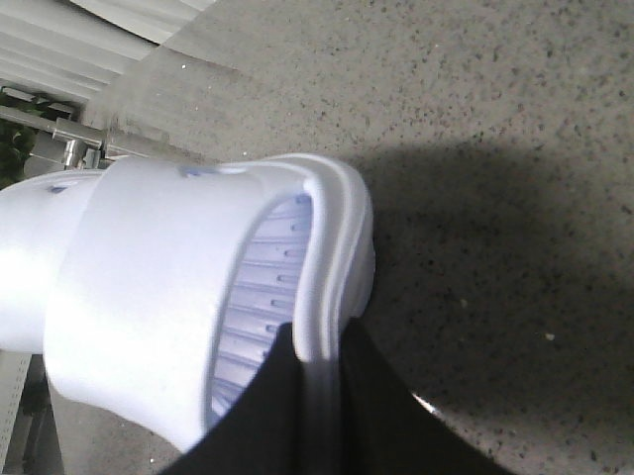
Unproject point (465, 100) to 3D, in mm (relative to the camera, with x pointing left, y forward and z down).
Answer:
(-61, 207, -54)

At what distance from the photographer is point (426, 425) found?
0.072 meters

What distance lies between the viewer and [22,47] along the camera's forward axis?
100.3 cm

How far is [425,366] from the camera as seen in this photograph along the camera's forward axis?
0.634ft

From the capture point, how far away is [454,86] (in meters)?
0.215

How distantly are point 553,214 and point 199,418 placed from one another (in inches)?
4.99

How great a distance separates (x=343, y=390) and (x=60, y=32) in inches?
35.51

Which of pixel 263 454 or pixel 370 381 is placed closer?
pixel 263 454

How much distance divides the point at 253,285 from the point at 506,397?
92 millimetres

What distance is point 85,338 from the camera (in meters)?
0.134

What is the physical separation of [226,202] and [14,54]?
121.3 cm

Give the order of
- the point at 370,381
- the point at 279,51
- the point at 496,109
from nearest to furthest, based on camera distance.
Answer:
the point at 370,381 < the point at 496,109 < the point at 279,51

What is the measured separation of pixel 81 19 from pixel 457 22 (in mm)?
734

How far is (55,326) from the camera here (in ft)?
0.454

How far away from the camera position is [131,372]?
128 millimetres

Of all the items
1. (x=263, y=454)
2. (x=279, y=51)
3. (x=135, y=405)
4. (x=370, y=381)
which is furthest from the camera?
(x=279, y=51)

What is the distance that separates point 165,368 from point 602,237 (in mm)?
132

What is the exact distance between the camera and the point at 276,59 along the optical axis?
0.383 metres

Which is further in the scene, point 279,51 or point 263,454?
point 279,51

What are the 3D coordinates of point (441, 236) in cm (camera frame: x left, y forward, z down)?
(-5.0, 20.1, 0.4)

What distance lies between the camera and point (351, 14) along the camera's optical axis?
30.3 centimetres

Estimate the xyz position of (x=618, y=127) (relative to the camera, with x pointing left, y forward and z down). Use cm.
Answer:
(-9.3, 15.2, -3.1)

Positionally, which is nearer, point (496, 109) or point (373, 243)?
point (496, 109)
